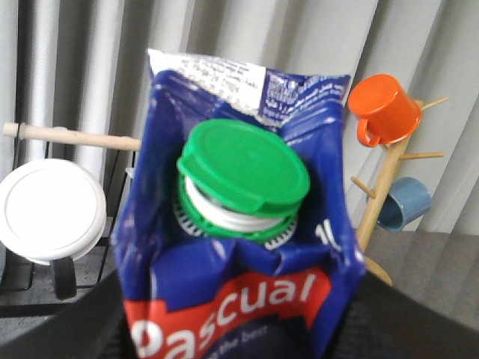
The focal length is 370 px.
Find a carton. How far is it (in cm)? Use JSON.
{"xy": [239, 262], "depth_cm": 7.1}
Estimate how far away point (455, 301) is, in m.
0.622
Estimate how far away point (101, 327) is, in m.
0.067
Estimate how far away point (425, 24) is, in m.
0.613
